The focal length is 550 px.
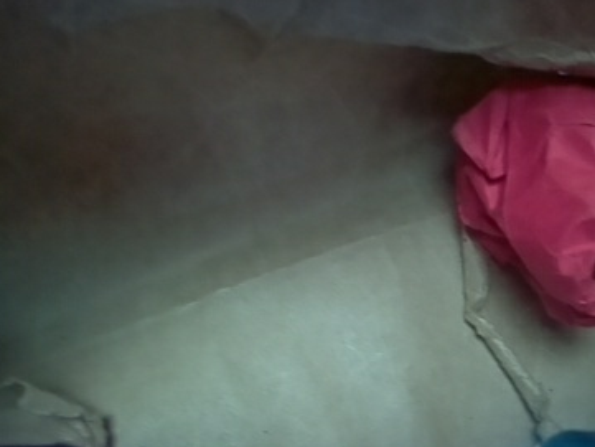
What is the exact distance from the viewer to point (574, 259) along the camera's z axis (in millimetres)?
98

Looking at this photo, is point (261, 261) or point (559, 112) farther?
point (261, 261)

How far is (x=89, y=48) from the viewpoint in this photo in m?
0.10

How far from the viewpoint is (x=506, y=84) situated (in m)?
0.12

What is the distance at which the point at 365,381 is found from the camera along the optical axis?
125 mm

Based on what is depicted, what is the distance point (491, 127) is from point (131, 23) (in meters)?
0.07

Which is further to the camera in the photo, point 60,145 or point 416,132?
point 416,132

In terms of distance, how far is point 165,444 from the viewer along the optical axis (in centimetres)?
11.7

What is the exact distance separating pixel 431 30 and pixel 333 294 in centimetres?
6.2

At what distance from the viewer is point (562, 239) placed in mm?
99

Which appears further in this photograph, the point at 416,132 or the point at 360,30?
the point at 416,132

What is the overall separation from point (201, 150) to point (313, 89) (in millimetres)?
30

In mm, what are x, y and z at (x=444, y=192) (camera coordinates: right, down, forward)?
(38, -8, 144)

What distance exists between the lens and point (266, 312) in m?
0.13

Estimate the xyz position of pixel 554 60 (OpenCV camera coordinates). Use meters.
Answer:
(0.049, -0.031, 0.106)

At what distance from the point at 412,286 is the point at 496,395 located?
3.3 centimetres

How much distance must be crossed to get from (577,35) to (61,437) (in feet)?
0.43

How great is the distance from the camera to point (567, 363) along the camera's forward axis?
0.423 ft

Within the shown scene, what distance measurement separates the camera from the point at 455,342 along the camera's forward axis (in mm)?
130

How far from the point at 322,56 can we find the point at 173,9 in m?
0.03

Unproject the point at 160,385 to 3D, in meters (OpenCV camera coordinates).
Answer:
(-0.032, 0.037, 0.122)
